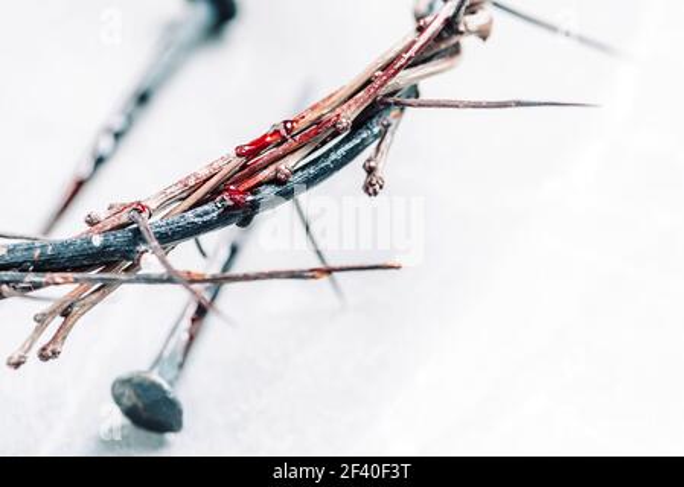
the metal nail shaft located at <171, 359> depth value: 39 cm.
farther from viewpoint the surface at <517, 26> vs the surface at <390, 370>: The surface at <517, 26>.
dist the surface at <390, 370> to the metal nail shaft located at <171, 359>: 7 cm.
